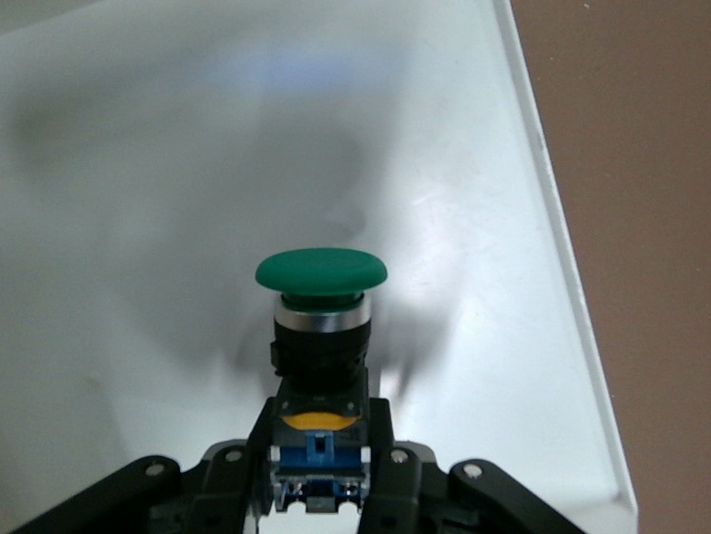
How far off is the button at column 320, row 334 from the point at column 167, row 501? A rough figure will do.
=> around 6 centimetres
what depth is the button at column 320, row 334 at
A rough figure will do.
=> around 13 centimetres
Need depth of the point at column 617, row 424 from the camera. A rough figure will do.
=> around 26 centimetres
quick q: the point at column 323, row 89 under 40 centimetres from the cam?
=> yes
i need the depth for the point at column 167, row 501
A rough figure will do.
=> around 11 centimetres
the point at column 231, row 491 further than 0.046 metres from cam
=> yes
